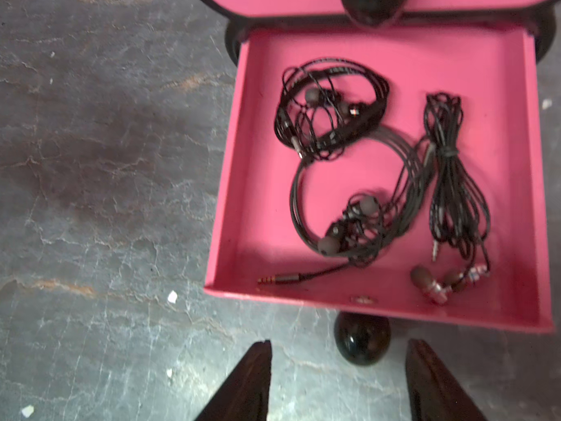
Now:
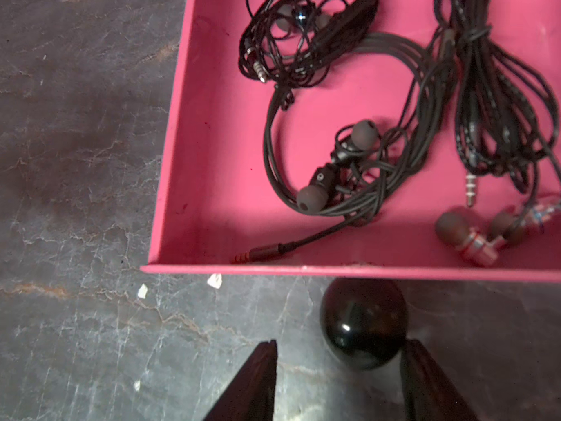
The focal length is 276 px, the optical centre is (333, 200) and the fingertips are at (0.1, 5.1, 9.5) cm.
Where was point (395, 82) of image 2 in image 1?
[390, 164]
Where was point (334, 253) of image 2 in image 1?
[340, 285]
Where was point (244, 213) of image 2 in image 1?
[270, 245]
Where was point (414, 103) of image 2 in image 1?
[403, 184]
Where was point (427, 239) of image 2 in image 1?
[404, 281]
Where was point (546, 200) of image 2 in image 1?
[478, 265]
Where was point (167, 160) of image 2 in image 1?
[221, 202]
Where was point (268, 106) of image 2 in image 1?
[296, 167]
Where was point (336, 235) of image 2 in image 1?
[342, 271]
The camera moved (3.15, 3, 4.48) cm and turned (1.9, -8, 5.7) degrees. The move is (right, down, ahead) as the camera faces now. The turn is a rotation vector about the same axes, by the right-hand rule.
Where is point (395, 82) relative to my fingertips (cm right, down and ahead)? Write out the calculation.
Match in image 1: (390, 164)
Lens distortion: small
Corrected for the turn = (390, 164) rotated by (-1.9, 8, -5.7) degrees = (428, 164)
Disparity in y = 164 - 82 = 82 px
Pixels from centre = 164 - 200 = -36 px
Depth = (focal length * move down - pixels from centre * move ahead) / disparity = (276 * 3 - (-36) * 4.48) / 82 = (828 - (-161.28)) / 82 = 989.28 / 82 = 12.1 cm
Right of the camera ~ 2.7 cm
Down from the camera ~ -4.8 cm
From the fingertips = (right, down, depth) - fingertips = (2.7, -4.8, 12.1) - (0.1, 5.1, 9.5) = (2.6, -9.9, 2.6) cm
Between the fingers? no
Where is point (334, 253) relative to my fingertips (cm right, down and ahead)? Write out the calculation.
Match in image 1: (340, 285)
Lens distortion: small
Corrected for the turn = (340, 285) rotated by (-1.9, 8, -5.7) degrees = (388, 293)
Disparity in x = 388 - 334 = 54 px
Pixels from centre = 388 - 333 = 55 px
Depth = (focal length * move right - pixels from centre * move ahead) / disparity = (276 * 3.15 - 55 * 4.48) / 54 = (869.4 - 246.4) / 54 = 623 / 54 = 11.5 cm
Right of the camera ~ 0.0 cm
Down from the camera ~ 2.0 cm
From the fingertips = (right, down, depth) - fingertips = (0.0, 2.0, 11.5) - (0.1, 5.1, 9.5) = (-0.1, -3.1, 2.0) cm
Between the fingers? no
